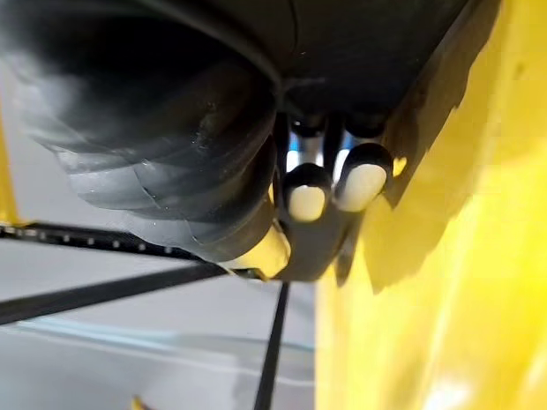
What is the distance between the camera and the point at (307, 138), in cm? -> ~10.0 centimeters
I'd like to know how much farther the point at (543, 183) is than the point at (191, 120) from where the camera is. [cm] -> ~5.7 centimeters
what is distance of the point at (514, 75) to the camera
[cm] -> ~9.9 centimeters
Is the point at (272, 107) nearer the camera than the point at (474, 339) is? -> Yep
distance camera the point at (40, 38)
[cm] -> ~3.8 centimeters
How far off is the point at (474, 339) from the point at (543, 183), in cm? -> ~7.7 centimeters
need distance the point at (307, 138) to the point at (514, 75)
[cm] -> ~7.9 centimeters
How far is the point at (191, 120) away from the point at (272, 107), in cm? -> ~2.6 centimeters
